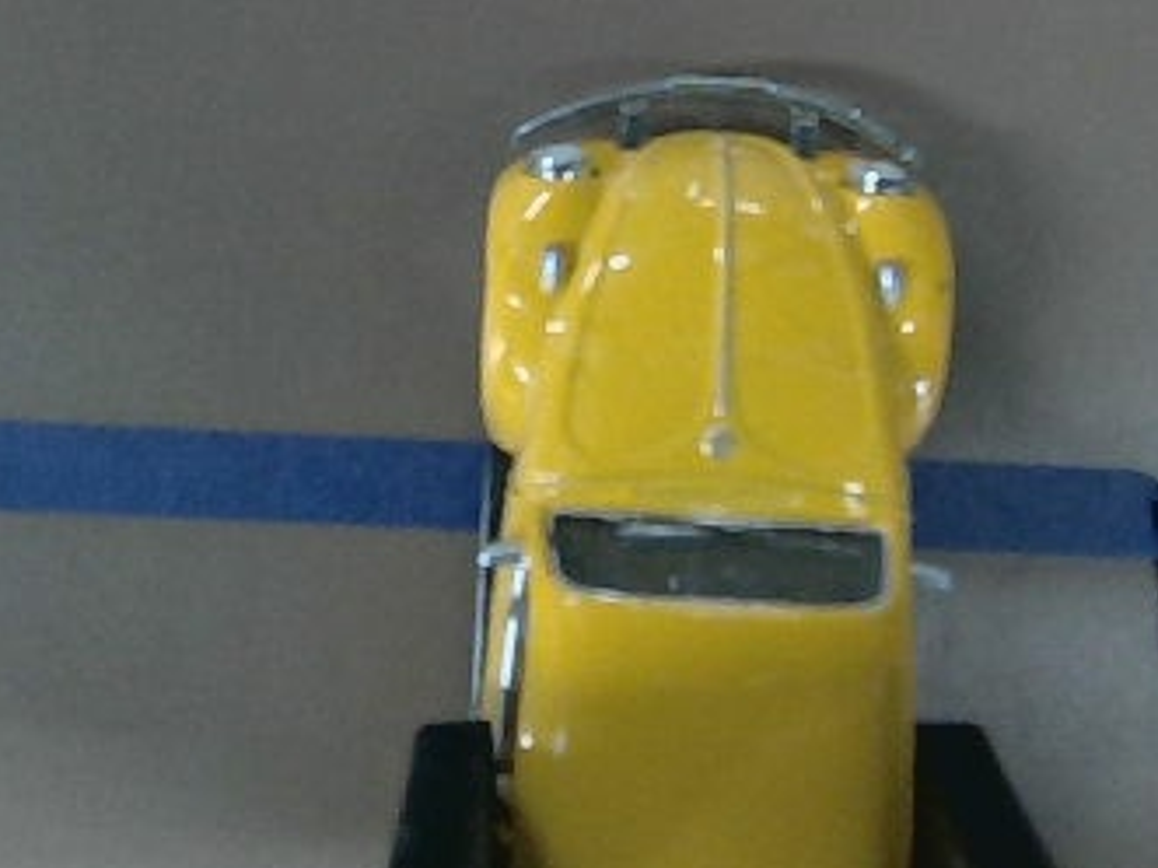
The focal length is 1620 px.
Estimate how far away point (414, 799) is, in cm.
14.2
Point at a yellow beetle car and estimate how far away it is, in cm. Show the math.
Position in the image: (715, 323)
Endpoints: (486, 565), (909, 573)
Apparent size = √((909 − 486)² + (573 − 565)²) = 423 px
Real size ≈ 3.8 cm
Depth = focal length × real size ÷ apparent size = 1620 × 3.8 ÷ 423 = 14.6 cm
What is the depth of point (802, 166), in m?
0.16
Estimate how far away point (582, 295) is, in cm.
15.4
